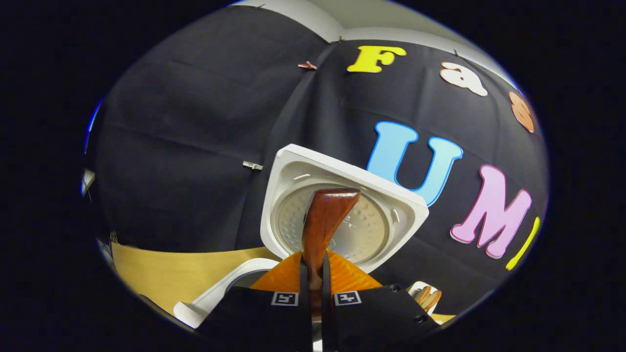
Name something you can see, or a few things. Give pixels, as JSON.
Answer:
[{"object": "raised lid", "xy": [368, 231]}, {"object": "table", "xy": [171, 274]}]

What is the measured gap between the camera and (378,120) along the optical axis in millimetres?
575

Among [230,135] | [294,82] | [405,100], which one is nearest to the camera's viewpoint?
[405,100]

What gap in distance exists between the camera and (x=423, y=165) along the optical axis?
18.10 inches

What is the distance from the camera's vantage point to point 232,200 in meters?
0.77

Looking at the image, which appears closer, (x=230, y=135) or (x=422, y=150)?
(x=422, y=150)

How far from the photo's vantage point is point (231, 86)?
52.6 centimetres

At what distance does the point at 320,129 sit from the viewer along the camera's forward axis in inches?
28.37

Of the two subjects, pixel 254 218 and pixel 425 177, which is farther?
pixel 254 218

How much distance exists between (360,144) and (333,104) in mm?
287

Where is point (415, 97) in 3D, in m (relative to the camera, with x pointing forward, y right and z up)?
(0.478, 0.438, 0.400)

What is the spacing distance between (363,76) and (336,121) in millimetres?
334

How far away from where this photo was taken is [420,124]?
1.555ft

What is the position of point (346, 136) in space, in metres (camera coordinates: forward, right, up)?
(0.650, 0.144, 0.211)

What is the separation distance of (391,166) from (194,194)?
880mm

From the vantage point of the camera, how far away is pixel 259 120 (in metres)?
0.72

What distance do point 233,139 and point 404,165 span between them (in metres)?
0.76

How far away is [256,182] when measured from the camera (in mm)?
840
